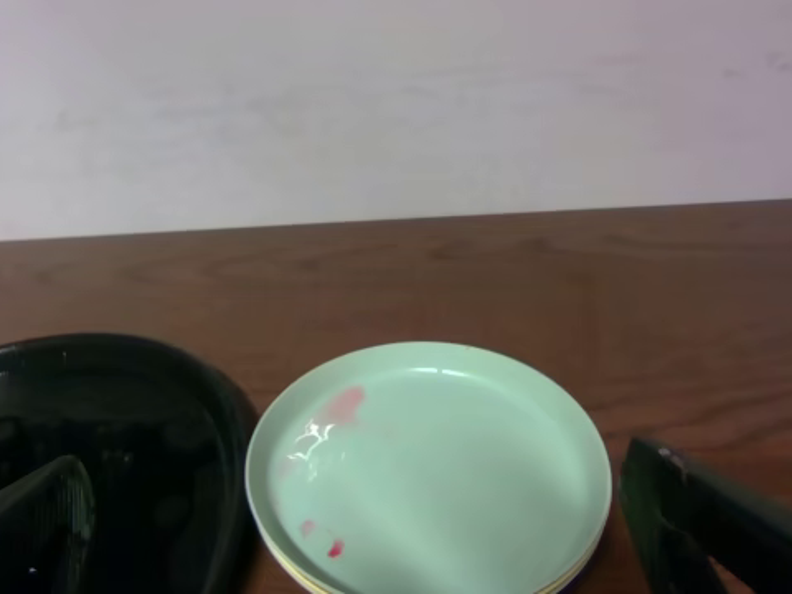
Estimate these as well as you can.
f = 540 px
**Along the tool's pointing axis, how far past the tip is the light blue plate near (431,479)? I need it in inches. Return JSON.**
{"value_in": 5.9}

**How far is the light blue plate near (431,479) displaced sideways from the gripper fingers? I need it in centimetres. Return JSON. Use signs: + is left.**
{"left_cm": -4.9}

